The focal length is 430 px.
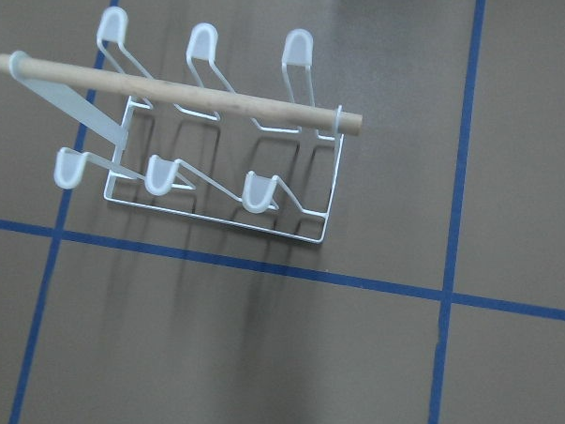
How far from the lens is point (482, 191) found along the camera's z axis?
0.425 m

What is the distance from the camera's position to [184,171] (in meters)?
0.453

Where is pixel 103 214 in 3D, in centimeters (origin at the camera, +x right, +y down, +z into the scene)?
(-18.7, 0.2, 45.4)

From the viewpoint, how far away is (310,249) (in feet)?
1.409

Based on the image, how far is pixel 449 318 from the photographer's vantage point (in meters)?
0.409

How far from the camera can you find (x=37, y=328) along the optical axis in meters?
0.441

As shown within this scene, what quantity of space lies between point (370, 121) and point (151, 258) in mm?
264

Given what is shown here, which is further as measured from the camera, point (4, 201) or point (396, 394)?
point (4, 201)

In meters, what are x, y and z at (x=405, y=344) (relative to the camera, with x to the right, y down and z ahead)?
(0.116, 0.126, 0.409)

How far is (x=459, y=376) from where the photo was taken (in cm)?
40.0

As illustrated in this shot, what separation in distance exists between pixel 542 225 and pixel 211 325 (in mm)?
336

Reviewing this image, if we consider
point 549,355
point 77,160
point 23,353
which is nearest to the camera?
point 77,160

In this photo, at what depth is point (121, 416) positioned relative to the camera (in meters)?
0.420

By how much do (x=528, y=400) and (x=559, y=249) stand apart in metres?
0.144

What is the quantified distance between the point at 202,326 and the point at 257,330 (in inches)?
2.13

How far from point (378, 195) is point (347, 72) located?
0.443 ft

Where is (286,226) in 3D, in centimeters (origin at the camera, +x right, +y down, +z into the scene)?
(0.4, 1.5, 43.4)

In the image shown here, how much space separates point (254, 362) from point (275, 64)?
0.307 meters

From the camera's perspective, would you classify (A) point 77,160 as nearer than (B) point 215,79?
Yes

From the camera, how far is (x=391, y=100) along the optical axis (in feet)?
1.467

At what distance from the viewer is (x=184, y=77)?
1.545 feet

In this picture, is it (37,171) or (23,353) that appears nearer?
(23,353)

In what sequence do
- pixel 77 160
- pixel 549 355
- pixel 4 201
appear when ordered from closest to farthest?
pixel 77 160 < pixel 549 355 < pixel 4 201
